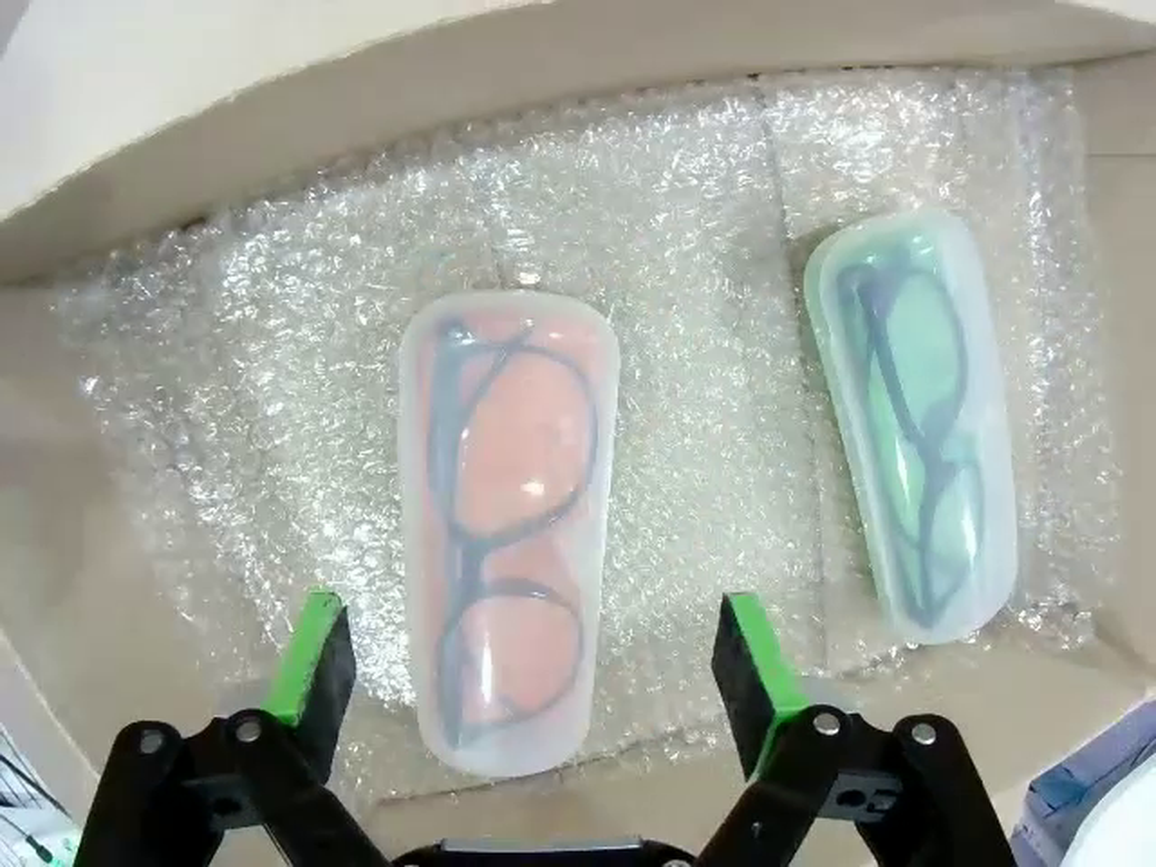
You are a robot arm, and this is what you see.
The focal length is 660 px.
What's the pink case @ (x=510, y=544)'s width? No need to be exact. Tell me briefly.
That'd be about 7 cm.
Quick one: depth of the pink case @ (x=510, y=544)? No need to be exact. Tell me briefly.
Approximately 21 cm.
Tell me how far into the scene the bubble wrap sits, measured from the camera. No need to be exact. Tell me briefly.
Roughly 19 cm from the viewpoint.
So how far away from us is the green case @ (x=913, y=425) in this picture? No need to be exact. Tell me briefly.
It's roughly 20 cm from the lens.
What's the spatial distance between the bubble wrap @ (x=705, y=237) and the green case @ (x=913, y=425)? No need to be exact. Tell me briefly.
About 9 cm apart.
